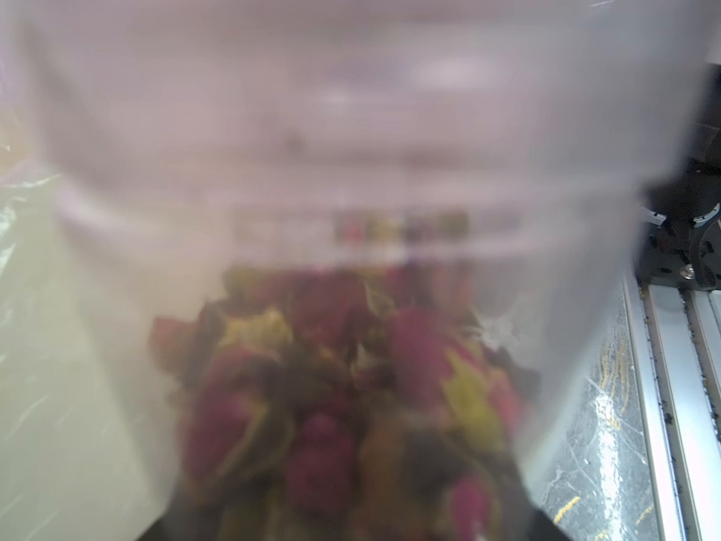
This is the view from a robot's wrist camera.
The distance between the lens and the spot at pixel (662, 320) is 28.7 centimeters.
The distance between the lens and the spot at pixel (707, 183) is 28.3 centimeters.
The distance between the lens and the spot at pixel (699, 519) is 20.8 centimeters.
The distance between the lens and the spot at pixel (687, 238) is 30.5 centimeters.
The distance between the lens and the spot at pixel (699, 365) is 26.1 centimeters.
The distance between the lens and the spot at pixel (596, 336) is 28.8 centimeters.
